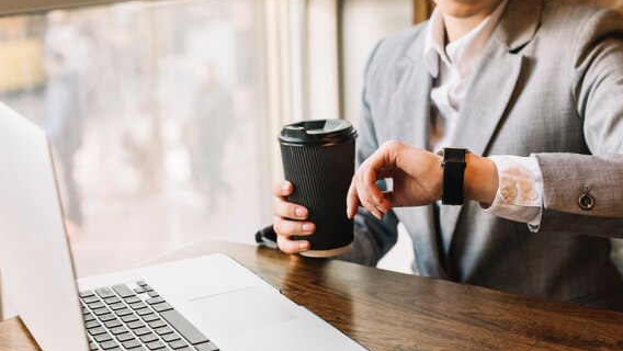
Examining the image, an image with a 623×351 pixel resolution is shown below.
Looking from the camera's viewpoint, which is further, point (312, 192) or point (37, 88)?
point (37, 88)

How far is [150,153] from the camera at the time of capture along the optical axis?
203 cm

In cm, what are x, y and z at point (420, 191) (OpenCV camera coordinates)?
(16, 2, 114)

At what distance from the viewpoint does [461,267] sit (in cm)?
144

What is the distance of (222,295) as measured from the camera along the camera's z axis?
3.56 feet

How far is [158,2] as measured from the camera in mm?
1934

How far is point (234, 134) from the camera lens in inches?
89.6

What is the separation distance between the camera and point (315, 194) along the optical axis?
1164 mm

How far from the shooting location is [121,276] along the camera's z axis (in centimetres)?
115

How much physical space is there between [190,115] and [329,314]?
3.92 feet

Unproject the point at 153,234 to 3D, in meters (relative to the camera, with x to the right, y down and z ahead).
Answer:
(-0.42, 0.16, 2.09)

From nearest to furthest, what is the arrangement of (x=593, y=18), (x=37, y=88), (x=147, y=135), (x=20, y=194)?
(x=20, y=194), (x=593, y=18), (x=37, y=88), (x=147, y=135)

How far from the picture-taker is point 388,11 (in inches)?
91.0

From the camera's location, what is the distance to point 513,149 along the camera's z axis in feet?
4.46

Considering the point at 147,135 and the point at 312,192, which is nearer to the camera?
the point at 312,192

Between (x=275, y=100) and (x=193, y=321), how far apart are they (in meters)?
1.41

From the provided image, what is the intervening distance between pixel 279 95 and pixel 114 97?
585mm

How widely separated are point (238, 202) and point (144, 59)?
550 millimetres

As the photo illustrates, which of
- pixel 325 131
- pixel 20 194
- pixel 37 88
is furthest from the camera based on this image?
pixel 37 88

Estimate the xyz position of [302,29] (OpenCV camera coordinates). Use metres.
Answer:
(-0.03, -0.43, 2.31)

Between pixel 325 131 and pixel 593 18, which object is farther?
pixel 593 18

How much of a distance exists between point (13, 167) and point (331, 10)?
5.33 ft

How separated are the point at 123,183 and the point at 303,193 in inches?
35.7
